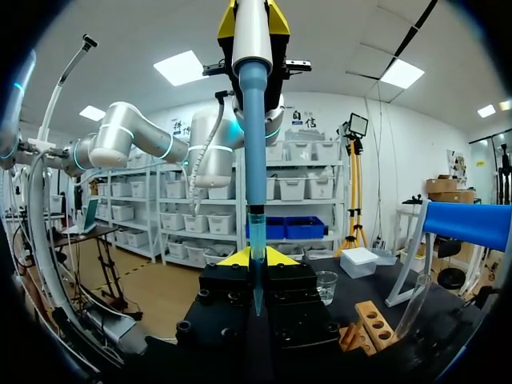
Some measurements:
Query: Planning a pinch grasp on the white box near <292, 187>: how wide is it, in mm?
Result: 250 mm
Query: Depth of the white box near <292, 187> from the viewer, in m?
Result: 1.711 m
